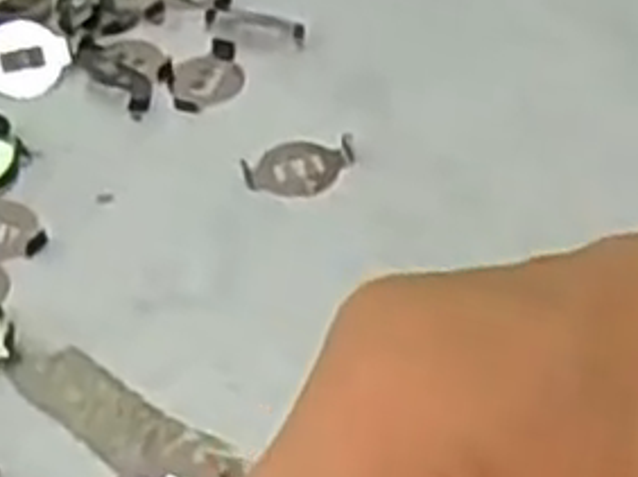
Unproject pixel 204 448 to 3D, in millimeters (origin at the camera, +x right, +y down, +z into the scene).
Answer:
(-20, 36, 253)

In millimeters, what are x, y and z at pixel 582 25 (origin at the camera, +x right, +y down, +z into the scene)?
(60, -48, 336)

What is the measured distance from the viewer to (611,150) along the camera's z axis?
0.304 metres

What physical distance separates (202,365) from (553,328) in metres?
0.115

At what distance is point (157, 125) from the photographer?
31.3 centimetres

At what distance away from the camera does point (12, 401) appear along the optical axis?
0.262 meters

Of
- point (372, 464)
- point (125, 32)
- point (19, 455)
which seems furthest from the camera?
point (125, 32)

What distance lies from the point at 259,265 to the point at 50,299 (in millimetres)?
40

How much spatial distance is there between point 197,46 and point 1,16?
4.4 cm

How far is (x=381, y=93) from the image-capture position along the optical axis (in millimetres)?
320

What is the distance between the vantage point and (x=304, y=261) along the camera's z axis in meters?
0.286

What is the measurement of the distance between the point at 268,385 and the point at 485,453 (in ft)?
0.366

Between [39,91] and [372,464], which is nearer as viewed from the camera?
[372,464]

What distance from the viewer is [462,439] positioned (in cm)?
15.3

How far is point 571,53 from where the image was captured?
32.9 cm

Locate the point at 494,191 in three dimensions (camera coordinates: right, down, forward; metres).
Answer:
(0.035, -0.010, 0.297)

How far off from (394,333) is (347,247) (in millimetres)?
120

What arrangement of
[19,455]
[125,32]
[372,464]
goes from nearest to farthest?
1. [372,464]
2. [19,455]
3. [125,32]

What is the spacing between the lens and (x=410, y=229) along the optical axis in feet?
0.956

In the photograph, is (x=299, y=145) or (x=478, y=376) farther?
(x=299, y=145)

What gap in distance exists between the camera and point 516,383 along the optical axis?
6.16 inches
